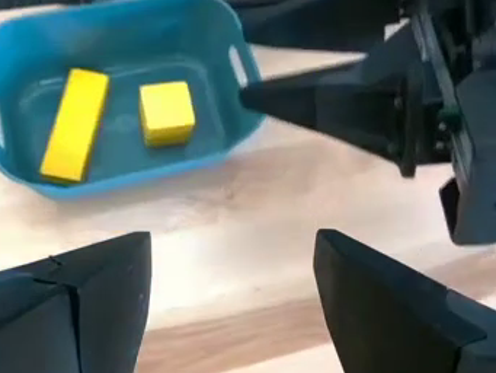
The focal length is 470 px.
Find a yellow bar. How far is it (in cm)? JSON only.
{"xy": [76, 123], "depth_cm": 30.2}
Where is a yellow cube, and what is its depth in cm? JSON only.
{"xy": [166, 111], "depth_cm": 29.6}
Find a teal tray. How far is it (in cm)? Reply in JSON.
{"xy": [12, 66], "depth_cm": 29.5}
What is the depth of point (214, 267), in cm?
30.0
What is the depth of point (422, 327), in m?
0.06
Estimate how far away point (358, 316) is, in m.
0.08
